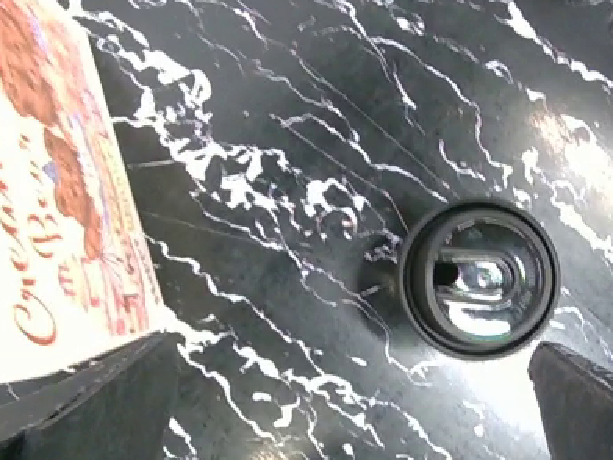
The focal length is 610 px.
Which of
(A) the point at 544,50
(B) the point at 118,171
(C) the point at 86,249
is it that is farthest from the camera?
(A) the point at 544,50

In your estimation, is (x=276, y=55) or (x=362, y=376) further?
(x=276, y=55)

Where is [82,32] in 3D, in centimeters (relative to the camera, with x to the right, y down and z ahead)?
(-14.8, -13.1, 43.2)

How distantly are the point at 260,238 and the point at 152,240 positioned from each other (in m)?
0.07

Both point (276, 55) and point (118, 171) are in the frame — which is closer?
point (118, 171)

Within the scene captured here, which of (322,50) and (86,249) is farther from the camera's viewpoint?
(322,50)

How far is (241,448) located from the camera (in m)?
0.40

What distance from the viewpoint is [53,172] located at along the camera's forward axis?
288mm

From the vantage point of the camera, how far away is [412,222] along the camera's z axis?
0.42 metres

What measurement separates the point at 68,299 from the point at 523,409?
0.30 metres

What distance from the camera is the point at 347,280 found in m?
0.42

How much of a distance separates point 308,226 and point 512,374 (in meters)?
0.17

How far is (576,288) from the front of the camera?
1.350 feet

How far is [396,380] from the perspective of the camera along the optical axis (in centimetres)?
40.6

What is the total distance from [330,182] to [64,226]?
19.1cm

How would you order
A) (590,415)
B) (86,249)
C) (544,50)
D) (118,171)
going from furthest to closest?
1. (544,50)
2. (118,171)
3. (86,249)
4. (590,415)

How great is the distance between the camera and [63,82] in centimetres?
34.9

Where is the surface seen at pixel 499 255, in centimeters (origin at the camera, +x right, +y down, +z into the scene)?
(10.1, 1.3, 30.9)

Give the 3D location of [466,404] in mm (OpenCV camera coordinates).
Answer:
(110, 120, 403)

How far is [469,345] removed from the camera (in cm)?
31.1

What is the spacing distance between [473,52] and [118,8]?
24.8 centimetres

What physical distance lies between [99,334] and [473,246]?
0.617 ft

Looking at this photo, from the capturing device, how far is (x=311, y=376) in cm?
40.8
